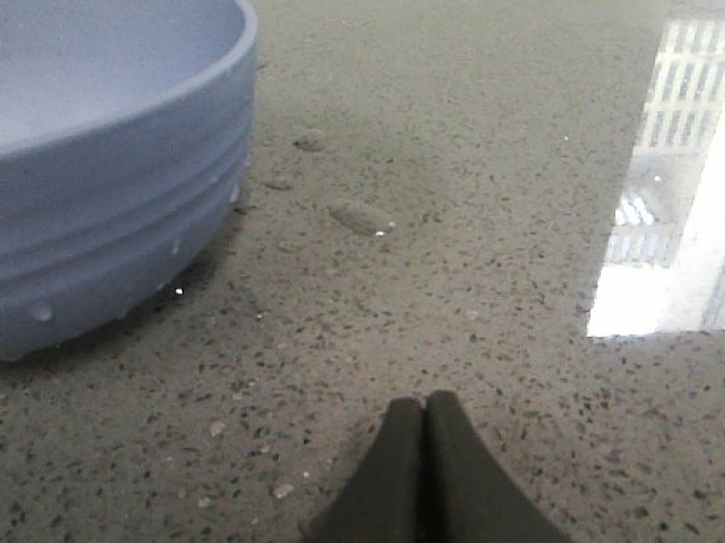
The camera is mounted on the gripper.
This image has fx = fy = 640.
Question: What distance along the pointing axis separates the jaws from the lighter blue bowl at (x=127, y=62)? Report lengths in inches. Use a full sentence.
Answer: Counting only the direction the gripper points, the lighter blue bowl at (x=127, y=62) is ahead of the jaw tips by 4.7 in.

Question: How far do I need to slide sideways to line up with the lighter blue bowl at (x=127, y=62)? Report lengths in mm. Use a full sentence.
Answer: The lateral move that lines the hand up with the lighter blue bowl at (x=127, y=62) is 94 mm to the left.

